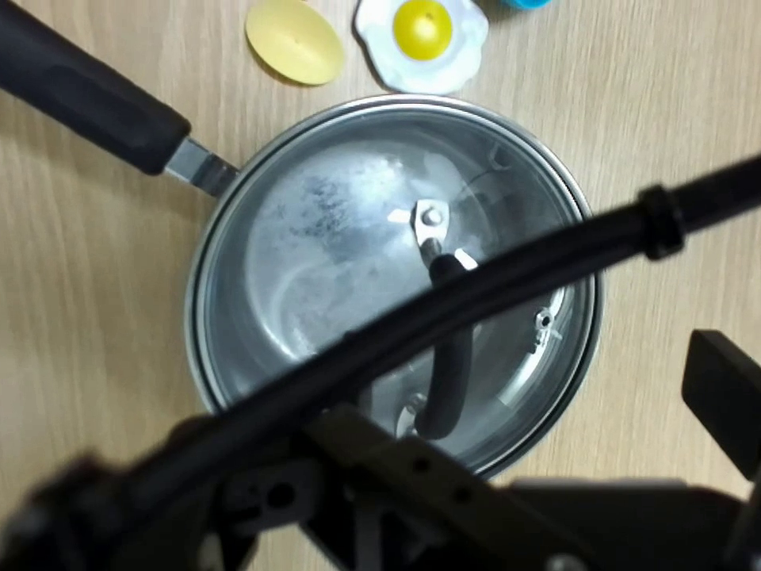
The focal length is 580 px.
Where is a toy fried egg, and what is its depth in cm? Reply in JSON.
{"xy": [422, 34], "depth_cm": 29.9}
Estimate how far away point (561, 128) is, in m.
0.342
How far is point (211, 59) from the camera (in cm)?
28.6
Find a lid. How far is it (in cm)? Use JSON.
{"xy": [312, 256], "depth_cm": 31.8}
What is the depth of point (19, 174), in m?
0.273
